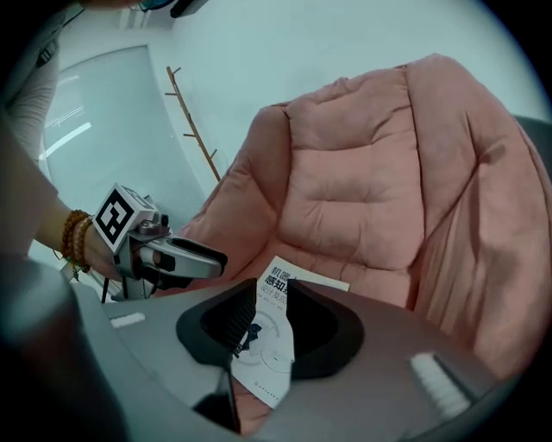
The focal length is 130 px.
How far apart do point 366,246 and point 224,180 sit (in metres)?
0.402

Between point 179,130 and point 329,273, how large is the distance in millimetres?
1458

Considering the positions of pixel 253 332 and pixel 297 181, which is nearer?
pixel 253 332

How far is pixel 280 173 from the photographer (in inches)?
15.03

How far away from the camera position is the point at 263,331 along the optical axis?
20.9 cm

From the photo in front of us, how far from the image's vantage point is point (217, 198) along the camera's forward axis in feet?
1.111

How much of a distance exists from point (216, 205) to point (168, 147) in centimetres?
109.0

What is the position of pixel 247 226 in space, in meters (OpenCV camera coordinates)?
(-0.072, 0.021, 0.336)

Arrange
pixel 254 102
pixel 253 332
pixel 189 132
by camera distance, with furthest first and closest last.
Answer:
1. pixel 189 132
2. pixel 254 102
3. pixel 253 332

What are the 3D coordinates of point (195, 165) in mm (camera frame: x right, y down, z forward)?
(-738, -492, 1044)

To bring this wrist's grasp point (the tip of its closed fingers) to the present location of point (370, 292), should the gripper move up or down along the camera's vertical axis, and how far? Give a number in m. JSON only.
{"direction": "down", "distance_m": 0.079}

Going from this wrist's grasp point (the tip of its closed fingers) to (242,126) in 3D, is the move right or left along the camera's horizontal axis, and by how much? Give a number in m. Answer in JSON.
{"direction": "left", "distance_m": 0.208}

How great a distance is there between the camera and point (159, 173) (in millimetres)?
849

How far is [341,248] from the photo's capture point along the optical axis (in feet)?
0.919

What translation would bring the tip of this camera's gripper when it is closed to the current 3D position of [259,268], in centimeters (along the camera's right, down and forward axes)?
(-3.5, 7.6, 21.4)

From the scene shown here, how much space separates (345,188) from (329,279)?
21.2 cm

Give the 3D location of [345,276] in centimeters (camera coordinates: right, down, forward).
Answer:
(15.2, 12.6, 25.0)

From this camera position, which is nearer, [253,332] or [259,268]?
[253,332]

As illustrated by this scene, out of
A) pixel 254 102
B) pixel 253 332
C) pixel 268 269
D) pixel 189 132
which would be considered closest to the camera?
pixel 253 332

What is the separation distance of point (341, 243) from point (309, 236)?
82mm

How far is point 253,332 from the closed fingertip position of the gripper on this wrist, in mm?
205

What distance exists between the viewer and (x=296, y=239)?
35.3 centimetres

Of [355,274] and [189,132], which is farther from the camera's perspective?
[189,132]

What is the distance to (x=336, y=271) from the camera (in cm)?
27.0

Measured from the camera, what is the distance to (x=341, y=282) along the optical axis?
24.3 cm

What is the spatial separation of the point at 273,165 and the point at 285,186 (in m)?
0.073

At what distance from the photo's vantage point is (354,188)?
27.2cm
